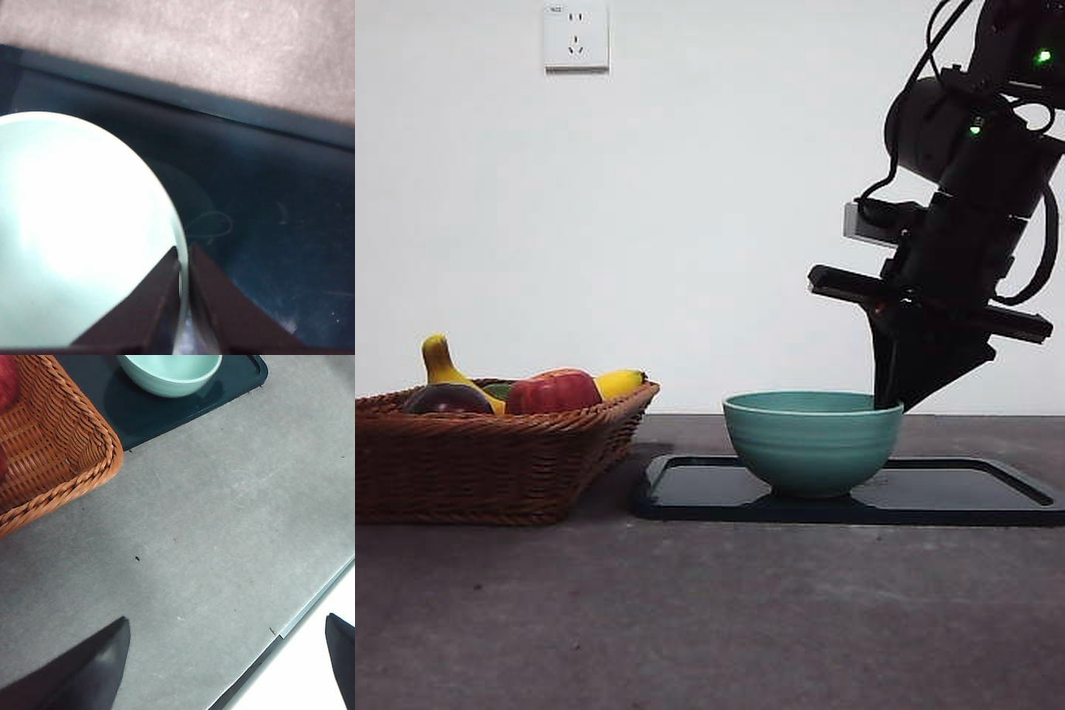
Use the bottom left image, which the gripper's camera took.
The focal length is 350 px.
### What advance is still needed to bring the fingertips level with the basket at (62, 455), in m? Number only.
0.248

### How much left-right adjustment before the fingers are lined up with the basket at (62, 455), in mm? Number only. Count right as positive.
-165

